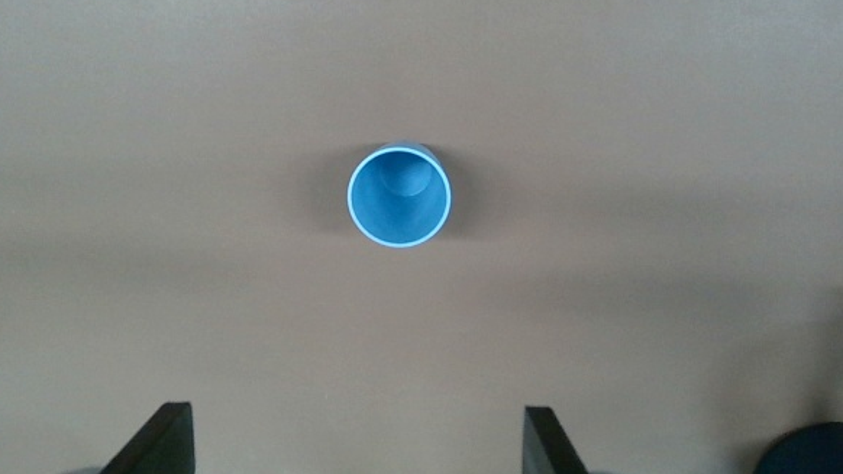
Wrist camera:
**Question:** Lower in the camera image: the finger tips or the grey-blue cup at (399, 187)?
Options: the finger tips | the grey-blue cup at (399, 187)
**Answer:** the finger tips

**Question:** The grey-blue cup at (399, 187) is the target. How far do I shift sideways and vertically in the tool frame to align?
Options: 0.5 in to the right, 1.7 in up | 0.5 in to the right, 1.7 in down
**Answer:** 0.5 in to the right, 1.7 in up

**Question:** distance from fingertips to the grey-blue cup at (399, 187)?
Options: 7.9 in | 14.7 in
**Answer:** 14.7 in

